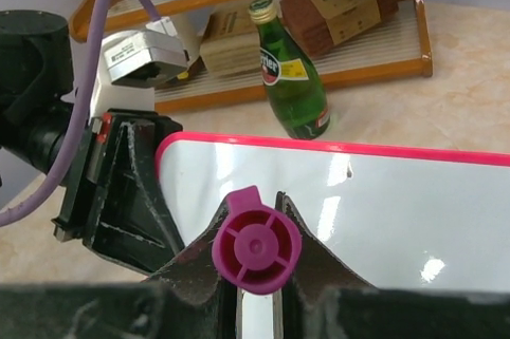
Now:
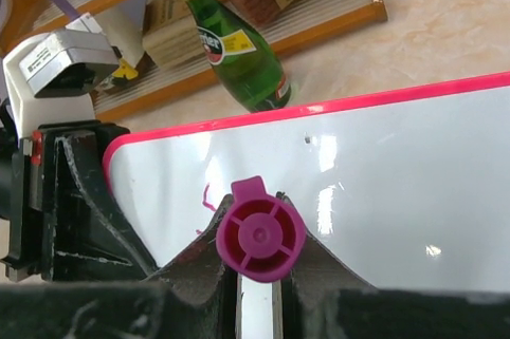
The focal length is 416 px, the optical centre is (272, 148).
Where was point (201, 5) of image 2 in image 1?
[269, 30]
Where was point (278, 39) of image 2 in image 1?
[327, 72]
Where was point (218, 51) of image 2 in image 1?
[274, 73]
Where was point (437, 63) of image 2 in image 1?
[471, 126]
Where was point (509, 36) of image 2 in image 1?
out of view
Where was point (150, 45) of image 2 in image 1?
[207, 53]
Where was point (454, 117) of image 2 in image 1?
[487, 183]
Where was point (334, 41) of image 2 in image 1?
[378, 85]
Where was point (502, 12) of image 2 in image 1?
out of view
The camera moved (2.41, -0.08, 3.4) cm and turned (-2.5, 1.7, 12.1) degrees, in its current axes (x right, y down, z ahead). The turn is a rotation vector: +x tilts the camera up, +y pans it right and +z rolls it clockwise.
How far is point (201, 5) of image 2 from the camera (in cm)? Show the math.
In image 1: (269, 30)
Lens distortion: small
With the camera's turn undone = (269, 30) rotated by (2.5, -1.7, -12.1) degrees = (230, 15)
Shift in x = 230 - 201 = 29 px
Pixels from centre = 230 - 272 = -42 px
Depth = (focal length · move right - pixels from centre · move ahead) / shift = (416 · 2.41 - (-42) · 3.4) / 29 = (1002.56 - (-142.8)) / 29 = 1145.36 / 29 = 39.5 cm
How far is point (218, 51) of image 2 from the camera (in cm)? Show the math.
In image 1: (274, 73)
Lens distortion: small
With the camera's turn undone = (274, 73) rotated by (2.5, -1.7, -12.1) degrees = (244, 57)
Shift in x = 244 - 218 = 26 px
Pixels from centre = 244 - 272 = -28 px
Depth = (focal length · move right - pixels from centre · move ahead) / shift = (416 · 2.41 - (-28) · 3.4) / 26 = (1002.56 - (-95.2)) / 26 = 1097.76 / 26 = 42.2 cm
